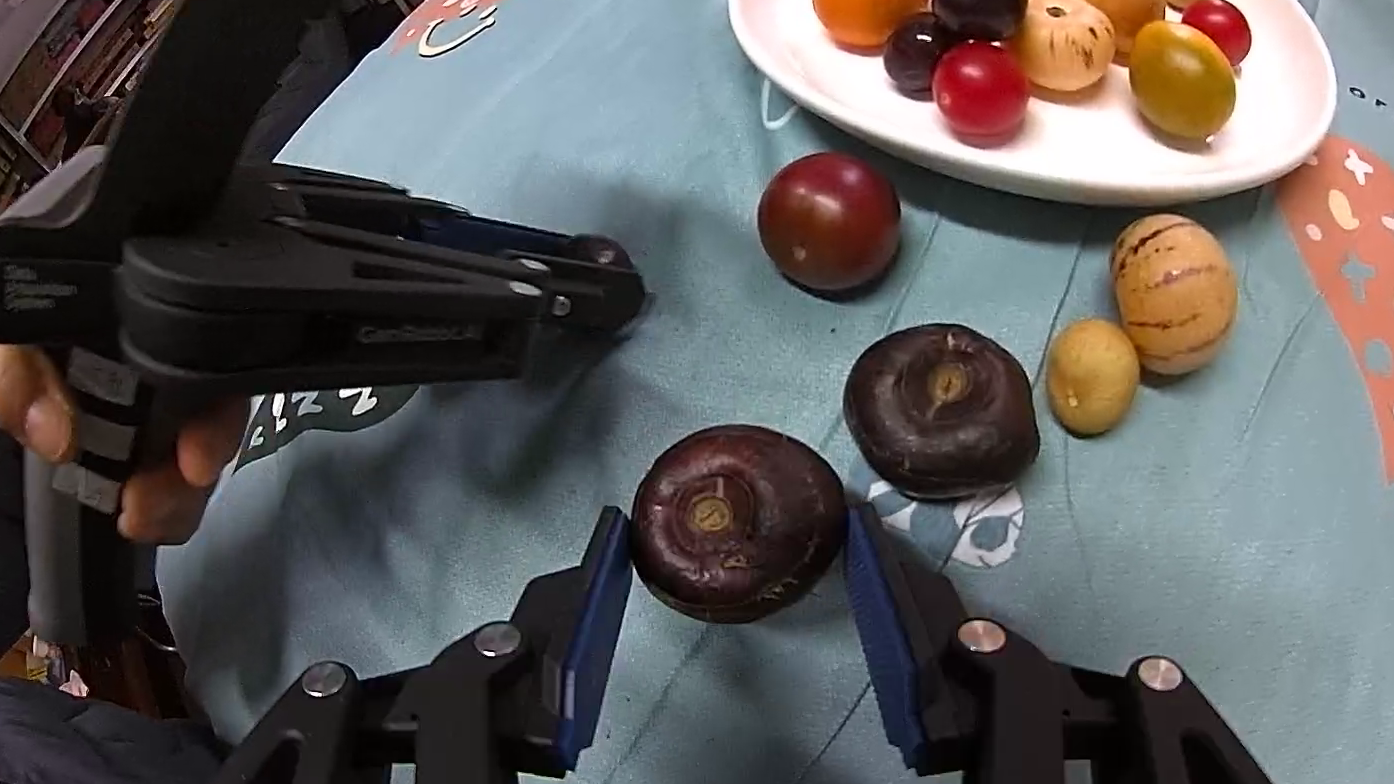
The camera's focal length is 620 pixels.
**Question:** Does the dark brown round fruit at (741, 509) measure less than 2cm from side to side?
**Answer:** no

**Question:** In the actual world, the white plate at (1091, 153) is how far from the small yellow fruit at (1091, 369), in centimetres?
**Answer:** Straight-line distance, the white plate at (1091, 153) to the small yellow fruit at (1091, 369): 8.7cm.

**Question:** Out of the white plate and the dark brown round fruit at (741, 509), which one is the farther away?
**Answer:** Comparing the white plate with the dark brown round fruit at (741, 509), the object at greater depth is the white plate.

